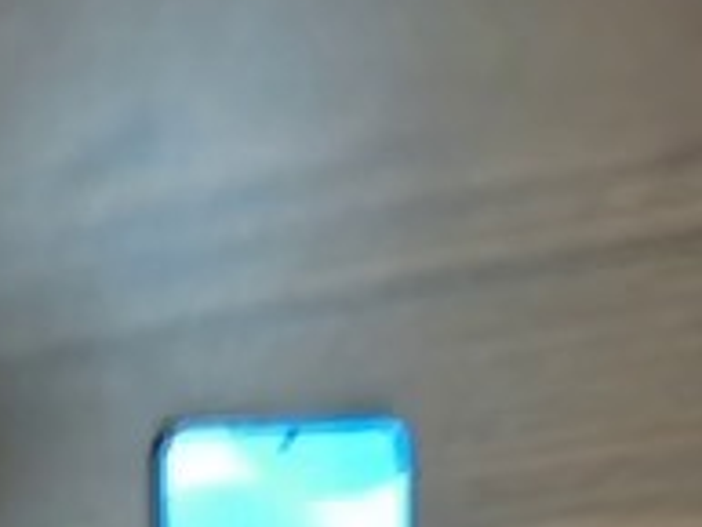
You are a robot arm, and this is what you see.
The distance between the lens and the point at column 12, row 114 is 31.8 cm.
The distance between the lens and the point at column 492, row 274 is 36.6 cm.
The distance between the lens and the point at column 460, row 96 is 36.1 cm.
